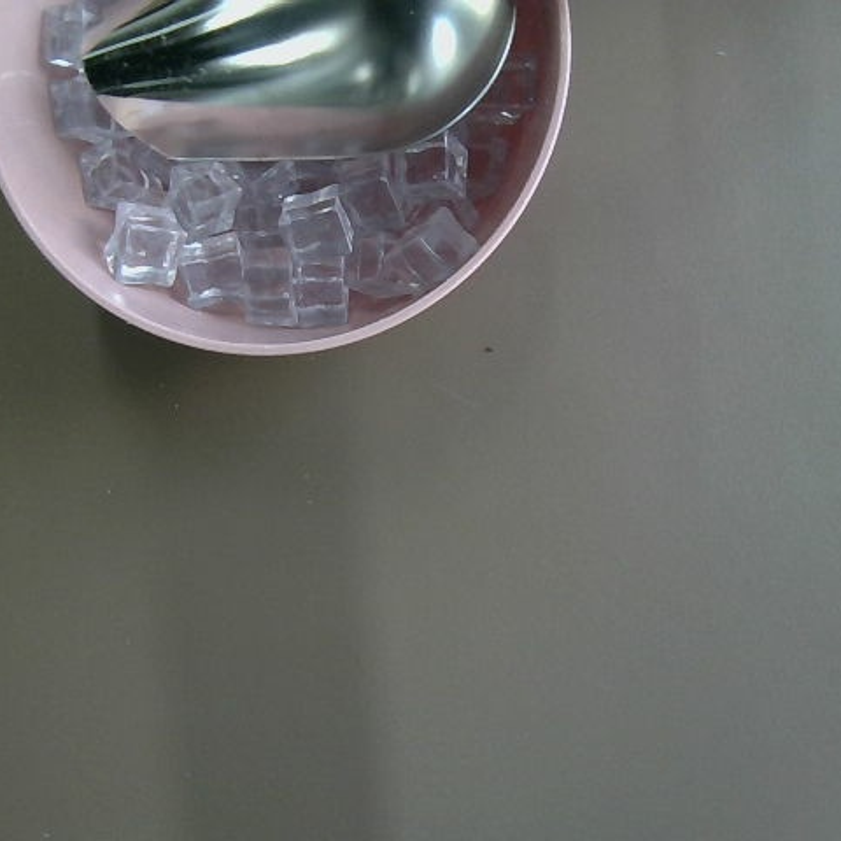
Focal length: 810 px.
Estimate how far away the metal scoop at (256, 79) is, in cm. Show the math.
True size ≈ 14.0 cm
Edge pixels: (90, 79), (493, 79)
Size in pixels = 493 - 90 = 403 px
Depth = focal length · true size / size in pixels = 810 · 14.0 / 403 = 28.1 cm
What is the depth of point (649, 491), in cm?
35.5
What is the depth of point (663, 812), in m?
0.353
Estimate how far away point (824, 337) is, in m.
0.351
